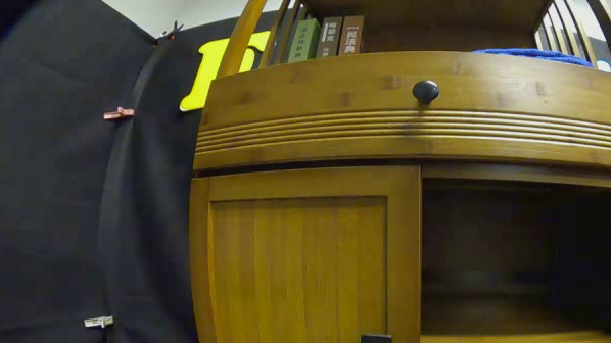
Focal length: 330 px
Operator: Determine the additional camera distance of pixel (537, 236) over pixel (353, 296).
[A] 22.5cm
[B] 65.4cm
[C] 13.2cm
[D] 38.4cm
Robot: A
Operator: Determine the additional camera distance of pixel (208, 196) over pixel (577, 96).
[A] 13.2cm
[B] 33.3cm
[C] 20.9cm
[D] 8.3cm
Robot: A
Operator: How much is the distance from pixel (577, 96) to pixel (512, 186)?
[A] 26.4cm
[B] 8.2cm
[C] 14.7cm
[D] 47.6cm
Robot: C
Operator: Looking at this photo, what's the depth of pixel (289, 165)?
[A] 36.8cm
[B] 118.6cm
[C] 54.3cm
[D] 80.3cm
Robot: A
